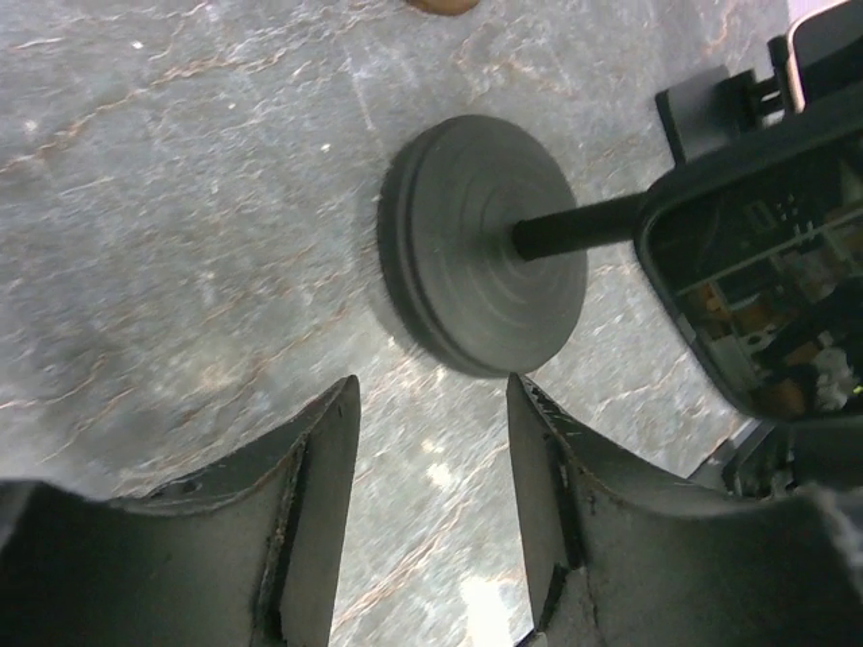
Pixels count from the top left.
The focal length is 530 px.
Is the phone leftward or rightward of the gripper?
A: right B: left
A: right
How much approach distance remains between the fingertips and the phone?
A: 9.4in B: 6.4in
A: 9.4in
